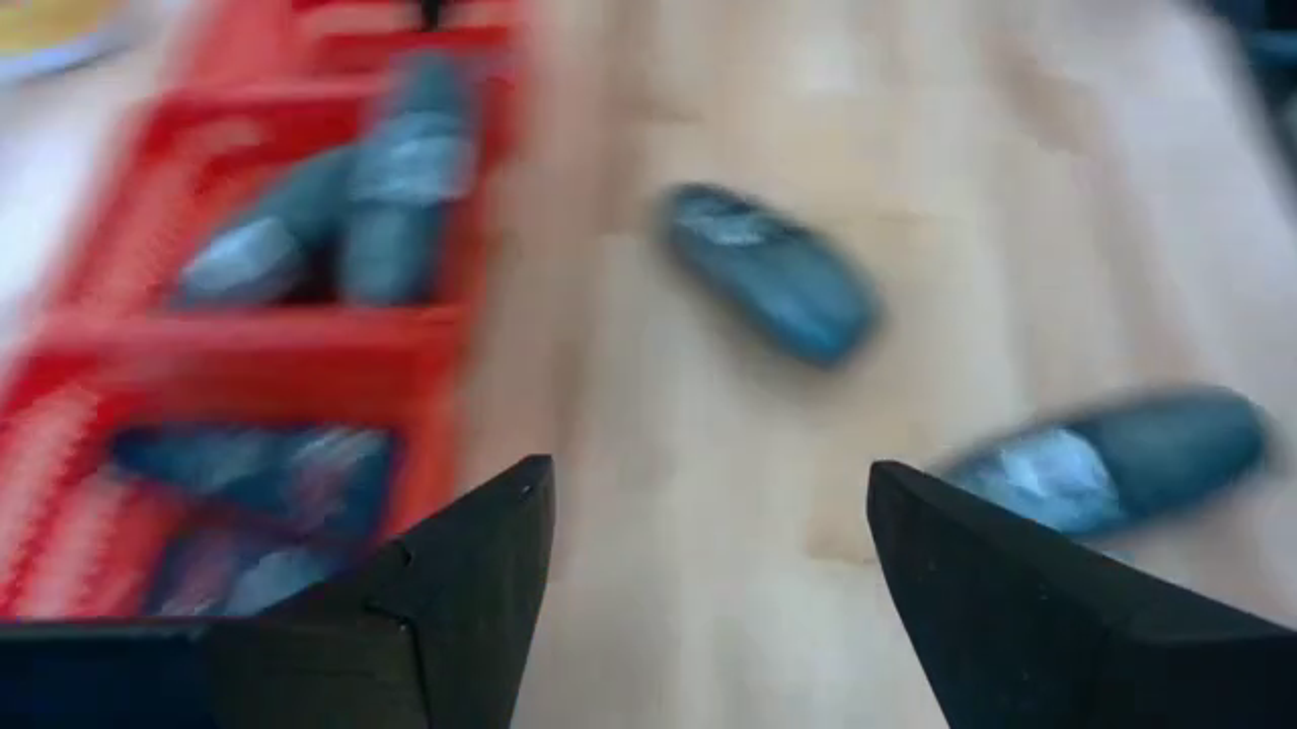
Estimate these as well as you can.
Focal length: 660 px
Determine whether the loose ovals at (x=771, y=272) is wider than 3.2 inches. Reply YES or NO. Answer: NO
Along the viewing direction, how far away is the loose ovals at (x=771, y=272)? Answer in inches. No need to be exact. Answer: Approx. 10 inches
